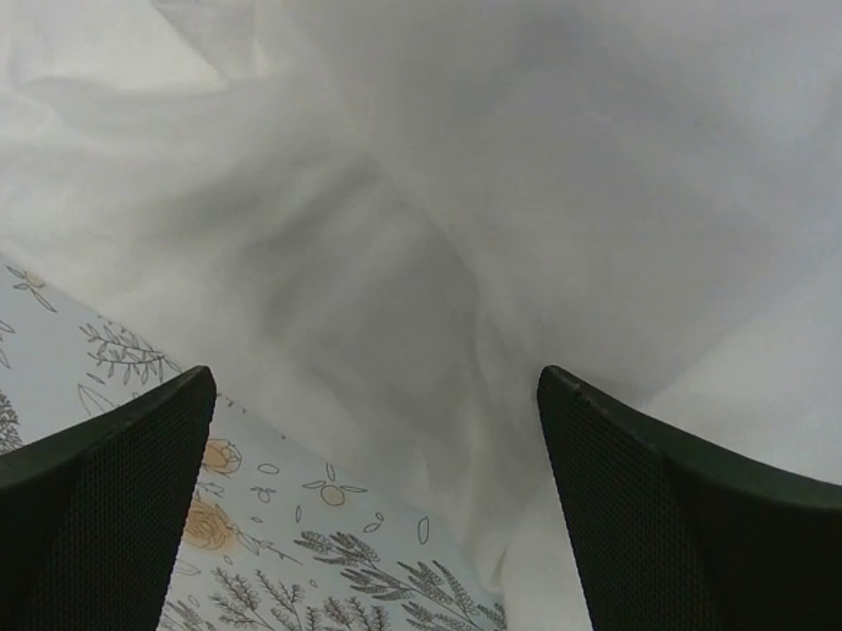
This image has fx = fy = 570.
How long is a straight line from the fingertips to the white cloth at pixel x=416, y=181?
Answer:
The fingertips are 2.1 inches from the white cloth.
